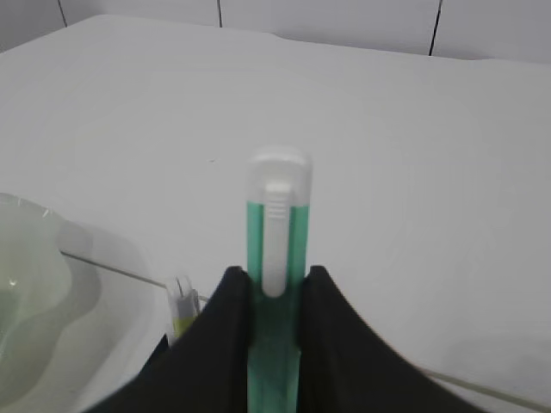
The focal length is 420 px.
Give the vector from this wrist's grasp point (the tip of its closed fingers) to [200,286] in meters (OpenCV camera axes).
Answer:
(-0.059, 0.050, 0.208)

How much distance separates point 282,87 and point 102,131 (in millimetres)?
254

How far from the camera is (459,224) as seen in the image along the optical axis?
0.379m

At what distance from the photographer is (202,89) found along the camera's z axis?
2.028 ft

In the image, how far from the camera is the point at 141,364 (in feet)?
0.912

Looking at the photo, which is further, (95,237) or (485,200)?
(485,200)

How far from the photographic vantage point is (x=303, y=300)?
0.104 m

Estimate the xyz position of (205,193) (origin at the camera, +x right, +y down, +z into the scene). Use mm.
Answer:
(-72, 3, 422)

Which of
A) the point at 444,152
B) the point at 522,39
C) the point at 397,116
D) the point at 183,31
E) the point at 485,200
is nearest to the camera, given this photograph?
the point at 485,200

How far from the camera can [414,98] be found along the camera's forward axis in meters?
0.584

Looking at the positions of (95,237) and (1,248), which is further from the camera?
(95,237)

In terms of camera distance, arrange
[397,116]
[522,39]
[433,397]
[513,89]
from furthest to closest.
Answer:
[522,39]
[513,89]
[397,116]
[433,397]

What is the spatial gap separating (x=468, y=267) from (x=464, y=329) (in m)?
0.062

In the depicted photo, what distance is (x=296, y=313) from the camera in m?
0.111

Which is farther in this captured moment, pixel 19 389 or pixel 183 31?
pixel 183 31

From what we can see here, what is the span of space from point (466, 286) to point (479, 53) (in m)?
0.522

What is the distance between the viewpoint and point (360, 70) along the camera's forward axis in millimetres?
663

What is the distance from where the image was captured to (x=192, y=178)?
442 millimetres

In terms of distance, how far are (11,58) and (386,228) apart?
0.704 metres

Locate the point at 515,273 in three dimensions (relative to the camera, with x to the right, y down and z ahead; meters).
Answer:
(0.186, 0.065, 0.334)

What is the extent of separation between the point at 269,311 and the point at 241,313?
20 mm

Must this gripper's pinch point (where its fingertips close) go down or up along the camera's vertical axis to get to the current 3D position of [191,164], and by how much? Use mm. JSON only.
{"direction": "up", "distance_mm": 53}

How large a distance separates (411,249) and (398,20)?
504mm

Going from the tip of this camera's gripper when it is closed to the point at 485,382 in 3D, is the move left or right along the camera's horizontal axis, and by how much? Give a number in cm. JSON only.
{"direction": "right", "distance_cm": 13.0}

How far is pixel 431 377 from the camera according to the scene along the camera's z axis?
268mm

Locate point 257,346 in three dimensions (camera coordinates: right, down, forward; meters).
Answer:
(-0.005, 0.041, 0.112)

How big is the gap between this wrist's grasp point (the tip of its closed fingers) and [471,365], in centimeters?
21.6
